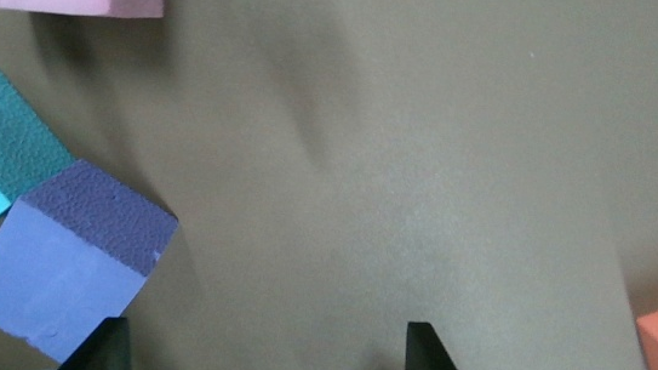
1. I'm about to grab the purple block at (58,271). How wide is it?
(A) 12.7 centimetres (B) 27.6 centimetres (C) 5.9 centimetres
(C) 5.9 centimetres
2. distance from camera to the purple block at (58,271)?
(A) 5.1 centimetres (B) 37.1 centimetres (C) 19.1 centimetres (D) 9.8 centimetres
(C) 19.1 centimetres
